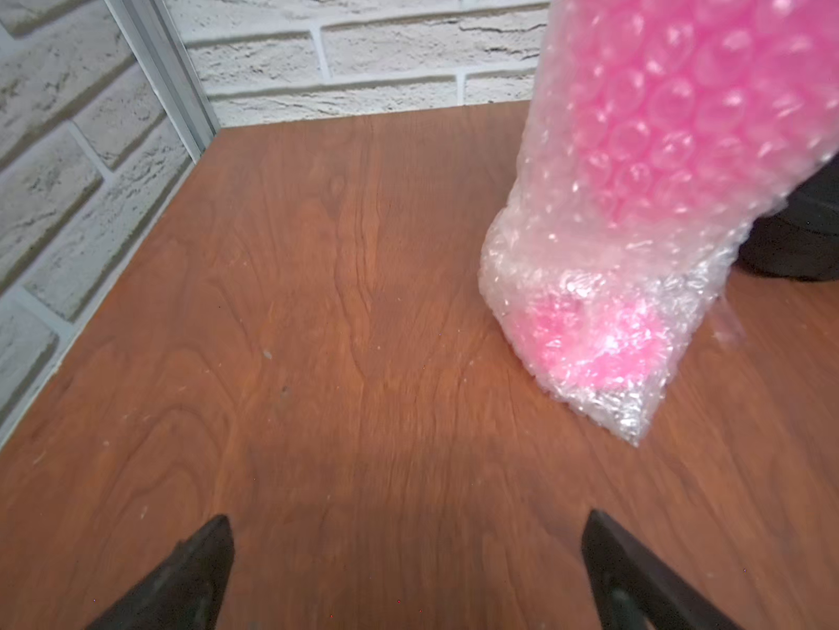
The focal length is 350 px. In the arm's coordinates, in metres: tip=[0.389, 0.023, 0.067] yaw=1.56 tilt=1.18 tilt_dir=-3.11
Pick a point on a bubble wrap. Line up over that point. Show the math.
Bubble wrap: pixel (697, 100)
Going straight down, the gripper lands at: (426, 559)
Error right in the picture: about 0.071 m
Error up in the picture: about 0.063 m
Picture right, in the arm's axes = (cos(yaw), sin(yaw)) = (cos(1.56), sin(1.56)) = (0.011, 1.000)
Picture up, in the arm's axes = (-sin(yaw), cos(yaw)) = (-1.000, 0.011)
Move = error right * picture right + error up * picture up = 0.071 * (0.011, 1.000) + 0.063 * (-1.000, 0.011) = (-0.062, 0.072) m
Goal = tip + move = (0.389, 0.023) + (-0.062, 0.072) = (0.327, 0.095) m
Distance to move = sqrt((-0.062)^2 + 0.072^2) = 0.095 m
Already lined up (within 0.02 m)? 0.095 >= 0.02, so no
